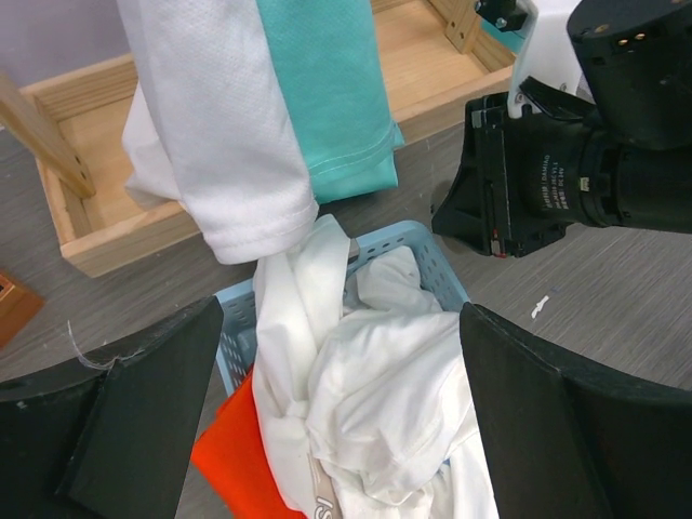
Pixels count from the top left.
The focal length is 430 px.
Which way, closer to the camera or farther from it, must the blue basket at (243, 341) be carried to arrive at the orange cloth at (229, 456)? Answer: Closer.
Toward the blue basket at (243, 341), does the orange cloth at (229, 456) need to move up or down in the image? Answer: Up.
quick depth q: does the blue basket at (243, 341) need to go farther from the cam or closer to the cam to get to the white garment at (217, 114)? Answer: Closer.
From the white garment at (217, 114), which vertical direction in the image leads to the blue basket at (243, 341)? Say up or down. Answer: Down.
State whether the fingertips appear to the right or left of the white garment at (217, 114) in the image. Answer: Right.
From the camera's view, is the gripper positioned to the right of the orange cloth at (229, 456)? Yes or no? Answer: Yes.
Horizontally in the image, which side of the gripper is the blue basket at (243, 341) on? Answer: Left.
